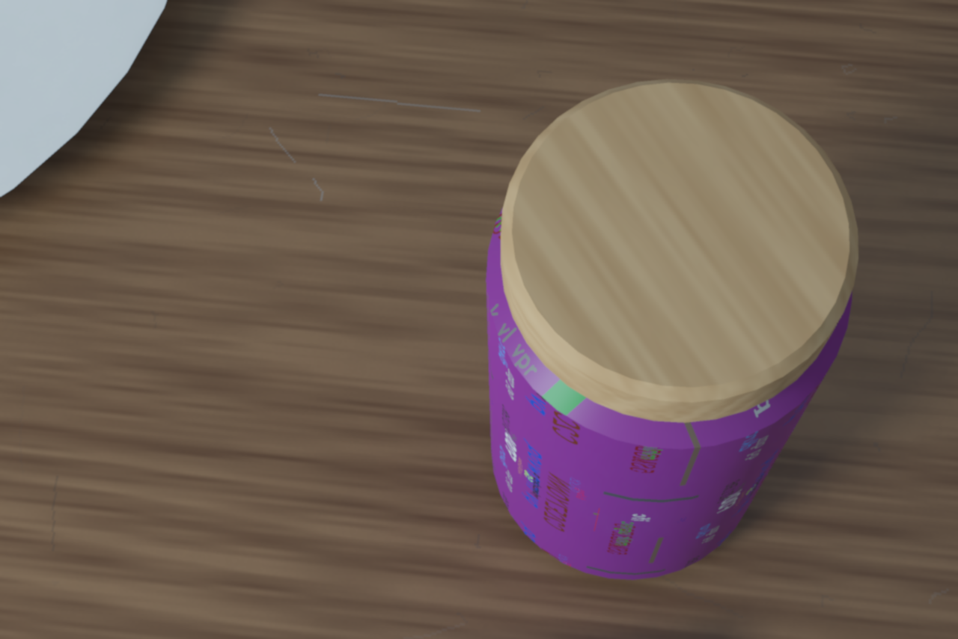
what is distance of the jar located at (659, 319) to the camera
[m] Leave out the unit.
0.256
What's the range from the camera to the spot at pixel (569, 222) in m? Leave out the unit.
0.263
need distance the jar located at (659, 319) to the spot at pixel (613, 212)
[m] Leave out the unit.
0.022
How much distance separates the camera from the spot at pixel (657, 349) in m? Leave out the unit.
0.254
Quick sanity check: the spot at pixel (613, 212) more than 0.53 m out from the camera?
No
